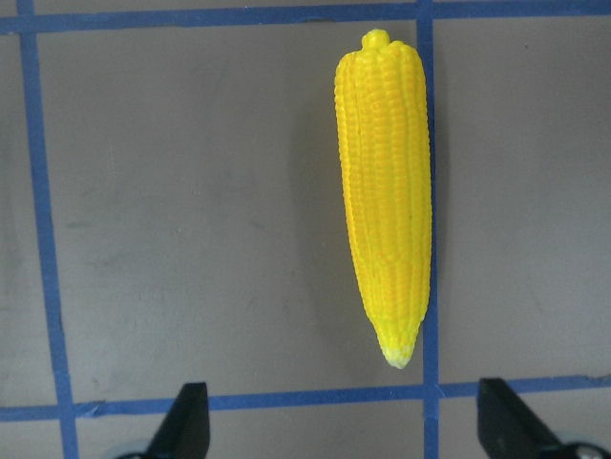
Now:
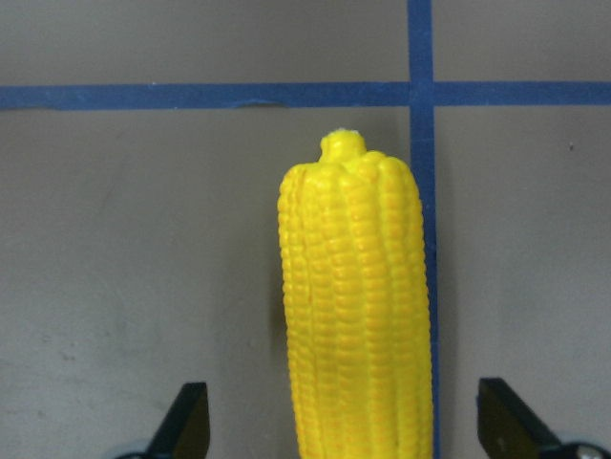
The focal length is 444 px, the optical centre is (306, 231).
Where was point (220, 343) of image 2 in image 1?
[292, 183]
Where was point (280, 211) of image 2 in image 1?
[336, 84]
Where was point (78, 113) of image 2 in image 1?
[196, 28]
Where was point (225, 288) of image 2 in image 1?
[295, 146]
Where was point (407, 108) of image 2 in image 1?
[414, 20]
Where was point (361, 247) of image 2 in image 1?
[390, 96]
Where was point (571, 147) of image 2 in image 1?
[526, 47]
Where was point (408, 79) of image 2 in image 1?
[415, 1]
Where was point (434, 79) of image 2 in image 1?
[433, 1]
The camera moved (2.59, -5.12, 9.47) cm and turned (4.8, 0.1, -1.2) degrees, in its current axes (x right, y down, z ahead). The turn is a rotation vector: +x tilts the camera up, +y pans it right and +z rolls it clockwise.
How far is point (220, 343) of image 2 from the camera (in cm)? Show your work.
Same point in image 1: (292, 183)
Lens distortion: small
Without the rotation = (292, 183) rotated by (-4.8, -0.1, 1.2) degrees = (292, 220)
Disparity in y = 220 - 343 = -123 px
Pixels from centre = 220 - 231 = -11 px
Depth = (focal length * move down - pixels from centre * move ahead) / disparity = (444 * (-5.12) - (-11) * 9.47) / (-123) = (-2273.28 - (-104.17)) / (-123) = -2169.11 / (-123) = 17.6 cm
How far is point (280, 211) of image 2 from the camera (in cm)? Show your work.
Same point in image 1: (336, 84)
Lens distortion: small
Without the rotation = (336, 84) rotated by (-4.8, -0.1, 1.2) degrees = (337, 125)
Disparity in y = 125 - 211 = -86 px
Pixels from centre = 125 - 231 = -106 px
Depth = (focal length * move down - pixels from centre * move ahead) / disparity = (444 * (-5.12) - (-106) * 9.47) / (-86) = (-2273.28 - (-1003.82)) / (-86) = -1269.46 / (-86) = 14.8 cm
